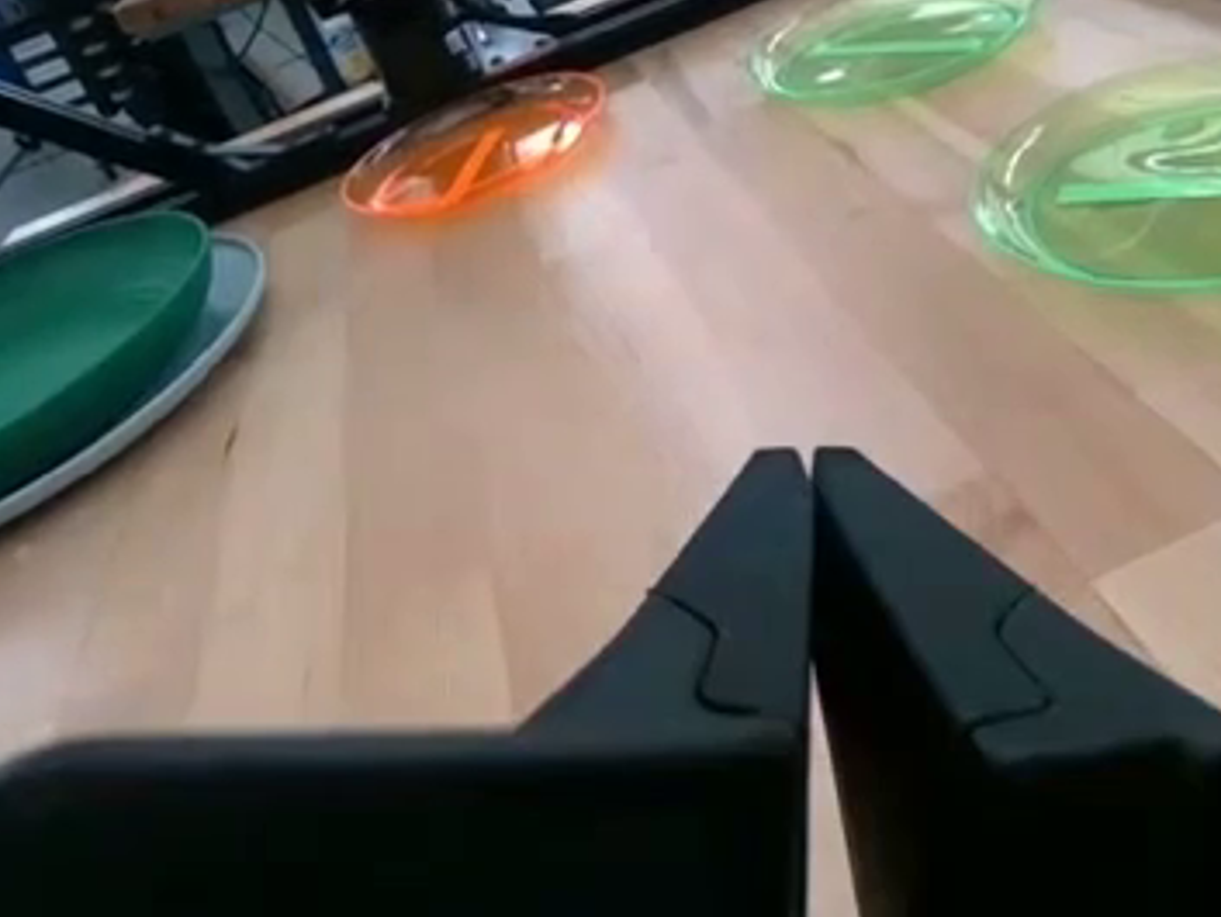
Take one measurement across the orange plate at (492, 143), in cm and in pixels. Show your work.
Real span ≈ 15.5 cm
Edges: (350, 205), (604, 94)
Span in pixels = sqrt((604 - 350)^2 + (205 - 94)^2) = 277 px
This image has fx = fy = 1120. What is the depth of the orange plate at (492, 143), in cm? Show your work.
Depth = focal length * real span / span in pixels = 1120 * 15.5 / 277 = 62.7 cm
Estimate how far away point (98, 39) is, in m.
2.053
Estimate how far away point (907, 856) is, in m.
0.075
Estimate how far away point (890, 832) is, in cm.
8.0
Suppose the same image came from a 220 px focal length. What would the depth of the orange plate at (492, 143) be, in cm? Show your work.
Depth = focal length * real span / span in pixels = 220 * 15.5 / 277 = 12.3 cm
